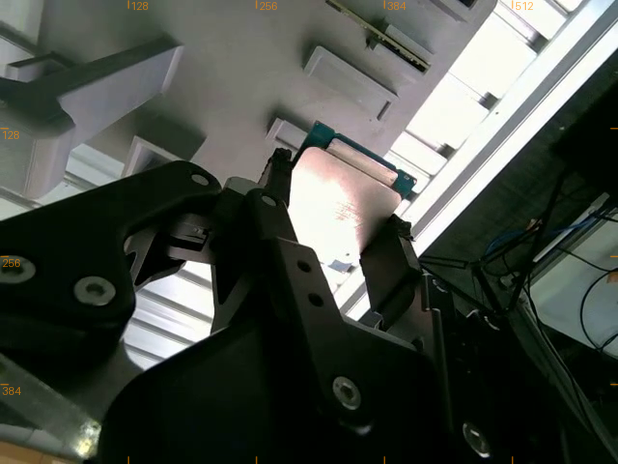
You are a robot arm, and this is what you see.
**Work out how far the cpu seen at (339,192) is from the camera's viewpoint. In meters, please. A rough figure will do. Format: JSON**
{"answer_m": 0.15}

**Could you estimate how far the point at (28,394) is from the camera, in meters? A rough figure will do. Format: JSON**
{"answer_m": 0.06}

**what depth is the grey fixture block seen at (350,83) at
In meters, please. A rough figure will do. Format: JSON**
{"answer_m": 0.22}

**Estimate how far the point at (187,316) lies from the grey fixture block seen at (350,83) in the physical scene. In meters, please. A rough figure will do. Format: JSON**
{"answer_m": 0.25}

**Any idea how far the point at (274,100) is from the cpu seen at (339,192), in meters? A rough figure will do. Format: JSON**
{"answer_m": 0.12}

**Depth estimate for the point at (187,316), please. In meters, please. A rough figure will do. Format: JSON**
{"answer_m": 0.36}

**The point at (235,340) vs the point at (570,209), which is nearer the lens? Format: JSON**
{"answer": "point at (235,340)"}

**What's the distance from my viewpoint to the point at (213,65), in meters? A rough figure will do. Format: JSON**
{"answer_m": 0.23}

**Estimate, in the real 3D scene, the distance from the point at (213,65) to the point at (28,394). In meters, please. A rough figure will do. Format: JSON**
{"answer_m": 0.21}

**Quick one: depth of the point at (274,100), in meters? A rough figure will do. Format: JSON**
{"answer_m": 0.24}

